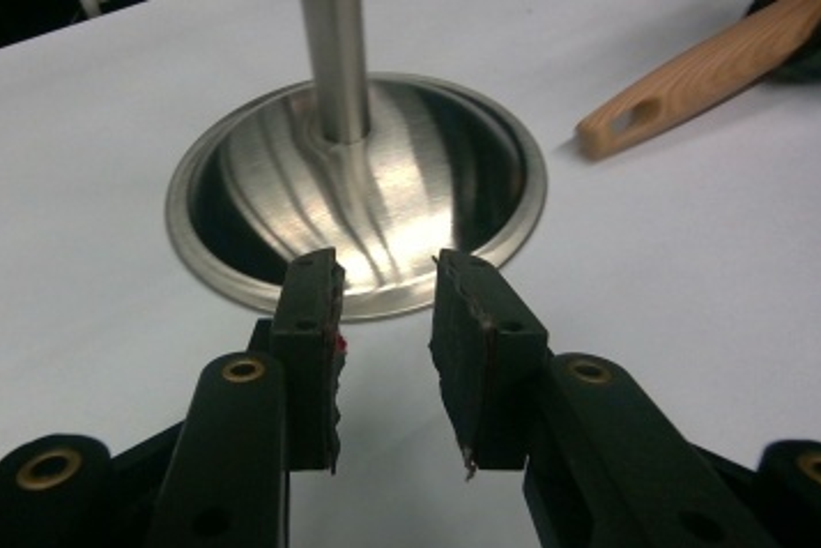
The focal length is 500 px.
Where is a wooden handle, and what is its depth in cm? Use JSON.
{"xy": [714, 70], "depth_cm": 18.2}
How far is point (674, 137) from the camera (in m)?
0.191
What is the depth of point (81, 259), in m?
0.182
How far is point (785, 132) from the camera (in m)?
0.186
